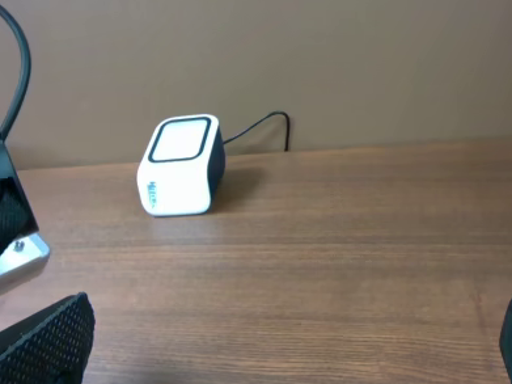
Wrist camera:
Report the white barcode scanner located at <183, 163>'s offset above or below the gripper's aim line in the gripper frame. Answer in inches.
5.5 down
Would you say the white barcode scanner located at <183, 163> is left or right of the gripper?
left
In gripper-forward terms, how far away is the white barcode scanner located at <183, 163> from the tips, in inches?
15.1
